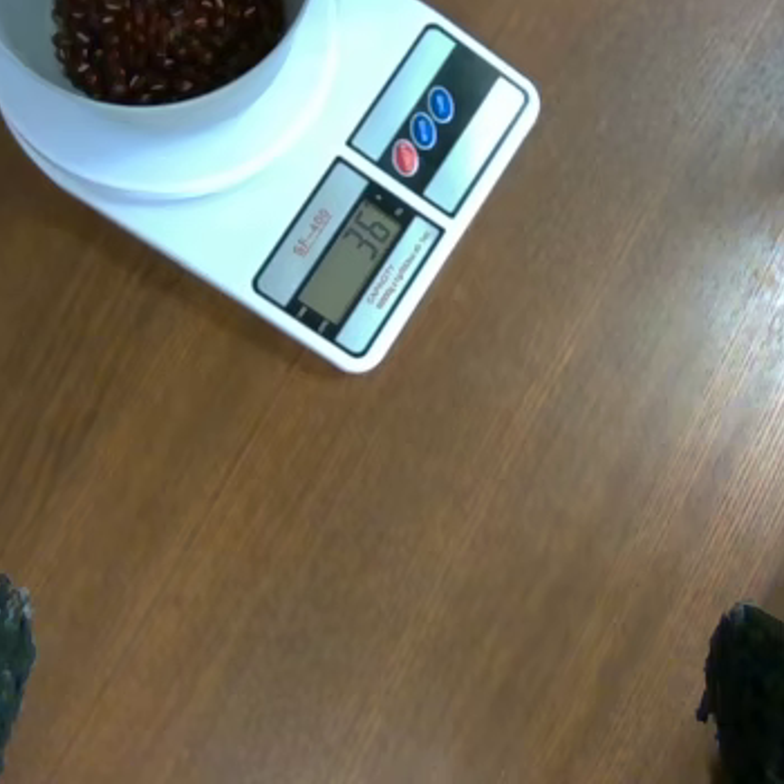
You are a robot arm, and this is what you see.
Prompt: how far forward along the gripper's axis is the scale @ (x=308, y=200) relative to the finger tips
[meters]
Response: 0.237 m

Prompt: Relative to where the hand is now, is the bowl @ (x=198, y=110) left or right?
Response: left

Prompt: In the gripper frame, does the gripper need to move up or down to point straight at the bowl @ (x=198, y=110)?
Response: up

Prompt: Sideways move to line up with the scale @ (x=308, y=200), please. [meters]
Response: 0.031 m to the left

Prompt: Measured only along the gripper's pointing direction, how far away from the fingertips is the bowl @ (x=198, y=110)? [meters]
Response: 0.198 m

